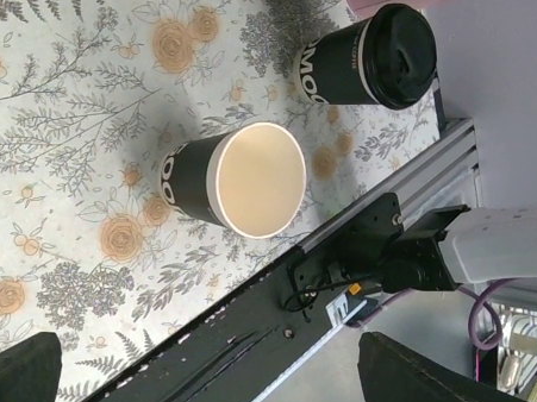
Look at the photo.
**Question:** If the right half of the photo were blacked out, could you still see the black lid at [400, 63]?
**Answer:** no

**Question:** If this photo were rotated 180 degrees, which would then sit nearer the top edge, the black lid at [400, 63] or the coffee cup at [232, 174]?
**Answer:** the coffee cup

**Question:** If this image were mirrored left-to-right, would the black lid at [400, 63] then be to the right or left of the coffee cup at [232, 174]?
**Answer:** left

